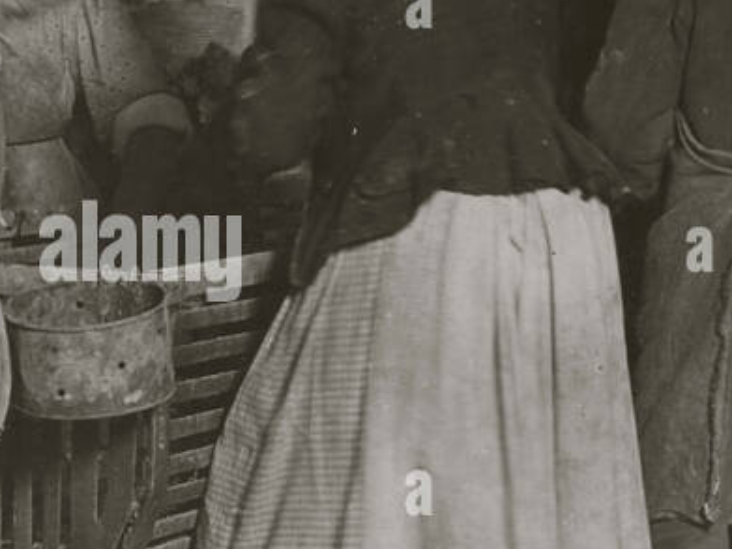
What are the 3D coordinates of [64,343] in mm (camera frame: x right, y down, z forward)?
(-542, 124, 4224)

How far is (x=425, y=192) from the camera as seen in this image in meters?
4.22

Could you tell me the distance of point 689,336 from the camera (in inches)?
184

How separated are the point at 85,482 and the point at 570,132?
1123mm

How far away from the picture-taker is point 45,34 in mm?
5490

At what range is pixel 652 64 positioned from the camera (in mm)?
4593

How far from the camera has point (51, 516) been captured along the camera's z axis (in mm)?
4495

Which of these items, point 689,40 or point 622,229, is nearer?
point 689,40

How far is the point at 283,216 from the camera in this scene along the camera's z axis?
5.13 m

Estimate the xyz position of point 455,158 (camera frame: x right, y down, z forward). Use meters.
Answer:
(0.16, -0.20, 4.21)

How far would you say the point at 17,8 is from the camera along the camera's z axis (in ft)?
17.9

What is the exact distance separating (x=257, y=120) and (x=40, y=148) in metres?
1.25

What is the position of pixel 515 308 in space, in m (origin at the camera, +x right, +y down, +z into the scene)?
(0.27, 0.06, 4.26)

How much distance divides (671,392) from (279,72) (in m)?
1.05

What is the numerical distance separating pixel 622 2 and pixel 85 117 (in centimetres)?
163

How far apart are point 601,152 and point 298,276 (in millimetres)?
614

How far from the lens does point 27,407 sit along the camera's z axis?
427cm

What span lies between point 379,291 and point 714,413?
792 millimetres

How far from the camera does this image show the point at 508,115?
13.9 feet
